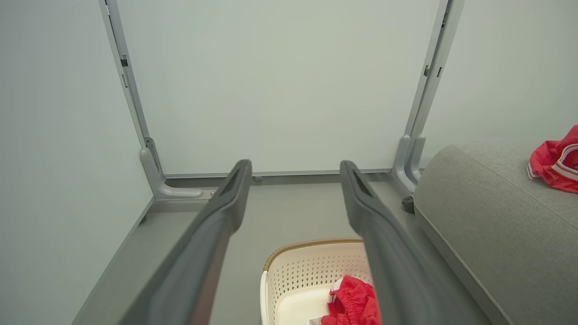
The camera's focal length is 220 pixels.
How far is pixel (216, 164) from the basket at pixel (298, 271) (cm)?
50.0 centimeters
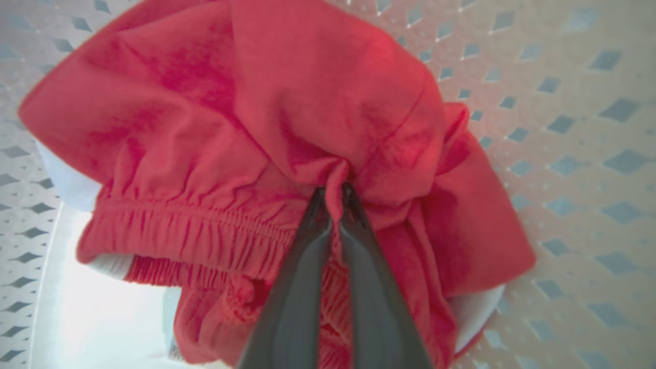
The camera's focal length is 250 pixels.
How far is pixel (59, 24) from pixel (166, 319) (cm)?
14.8 centimeters
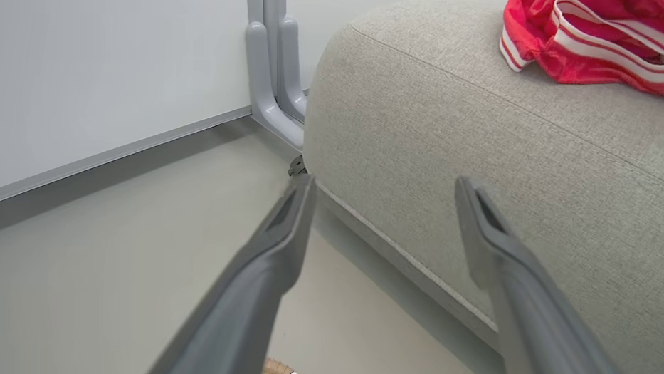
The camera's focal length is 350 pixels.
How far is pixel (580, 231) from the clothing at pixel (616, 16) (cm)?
17.4 centimeters
